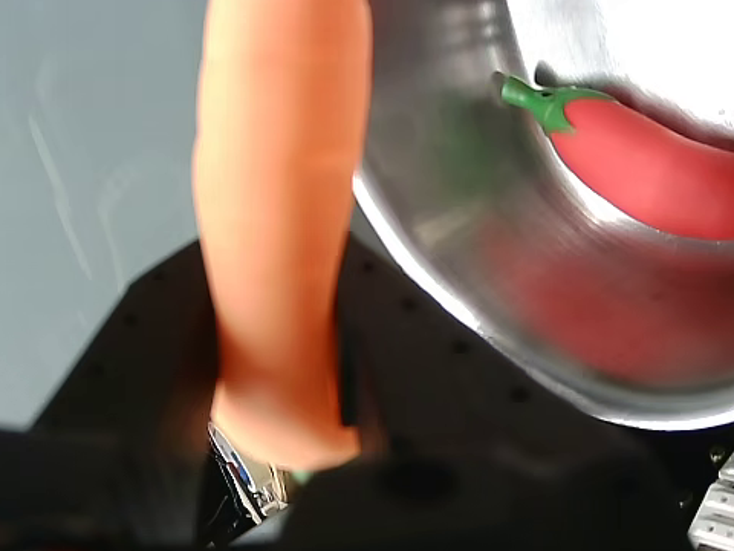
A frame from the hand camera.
Q: What depth does the camera see the surface at (612, 146) at? Round it. Write numbers in words.
A: twenty-four centimetres
Q: Estimate the camera's range to the surface at (127, 123). Round it. Write numbers in words.
A: forty-two centimetres
Q: hey which is further back, the surface at (615, 279) or the surface at (731, 224)
A: the surface at (615, 279)
Q: Which is further into the scene, the surface at (724, 299) or the surface at (428, 72)?
A: the surface at (428, 72)
